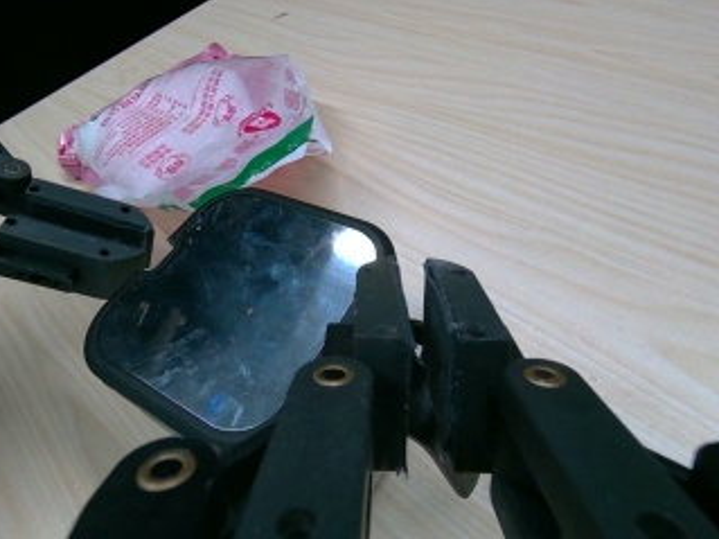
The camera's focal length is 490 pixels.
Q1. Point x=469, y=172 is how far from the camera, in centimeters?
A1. 27.3 centimeters.

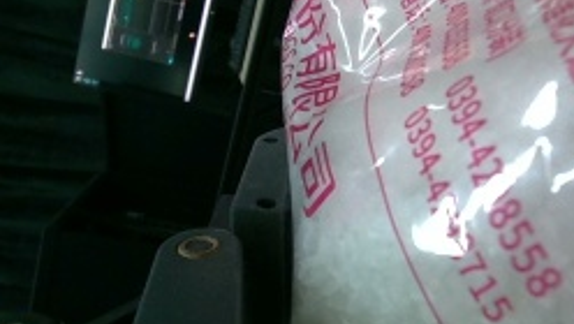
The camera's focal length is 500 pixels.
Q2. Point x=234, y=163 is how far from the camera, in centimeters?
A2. 118.1 centimeters.

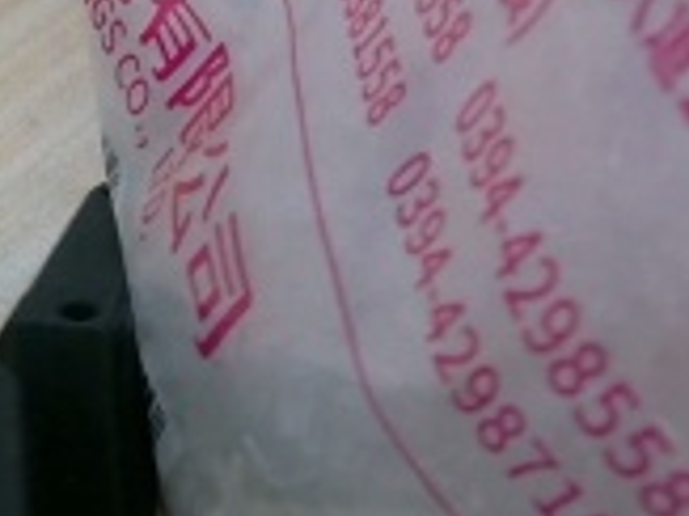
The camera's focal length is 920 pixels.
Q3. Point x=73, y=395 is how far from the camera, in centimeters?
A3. 7.9 centimeters.

